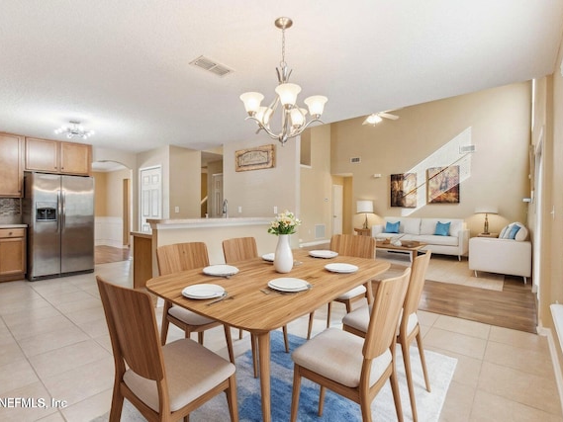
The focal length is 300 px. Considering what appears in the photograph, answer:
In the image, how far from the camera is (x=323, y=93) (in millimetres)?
3089

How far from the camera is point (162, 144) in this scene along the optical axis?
567 centimetres

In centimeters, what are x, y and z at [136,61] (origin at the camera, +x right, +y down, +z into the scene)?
(-118, -121, 239)

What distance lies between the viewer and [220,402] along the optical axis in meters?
1.75

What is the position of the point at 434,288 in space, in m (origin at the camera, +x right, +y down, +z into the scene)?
(2.16, 1.09, 4.25)

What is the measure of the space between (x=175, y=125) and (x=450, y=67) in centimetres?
346

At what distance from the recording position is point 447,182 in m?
7.28

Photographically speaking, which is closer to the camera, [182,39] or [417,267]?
[417,267]

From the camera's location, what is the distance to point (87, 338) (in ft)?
8.46

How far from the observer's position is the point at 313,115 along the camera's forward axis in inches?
89.3

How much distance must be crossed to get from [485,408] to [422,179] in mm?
6638

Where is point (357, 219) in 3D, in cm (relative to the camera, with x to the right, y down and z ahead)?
(220, 26, 869)

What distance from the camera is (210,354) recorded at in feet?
4.66

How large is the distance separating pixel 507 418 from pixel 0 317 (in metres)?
4.37

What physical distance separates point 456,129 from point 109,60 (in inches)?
290

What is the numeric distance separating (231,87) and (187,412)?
2684mm

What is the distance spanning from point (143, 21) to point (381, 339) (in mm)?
2249

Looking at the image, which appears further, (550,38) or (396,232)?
(396,232)

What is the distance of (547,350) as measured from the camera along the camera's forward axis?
2.42 metres

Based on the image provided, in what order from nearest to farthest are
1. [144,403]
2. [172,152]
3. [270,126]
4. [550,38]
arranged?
[144,403]
[550,38]
[270,126]
[172,152]

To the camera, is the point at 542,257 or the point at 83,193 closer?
the point at 542,257

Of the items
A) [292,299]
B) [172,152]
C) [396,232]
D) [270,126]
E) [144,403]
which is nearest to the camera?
[144,403]

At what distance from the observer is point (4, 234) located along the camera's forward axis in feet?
14.5
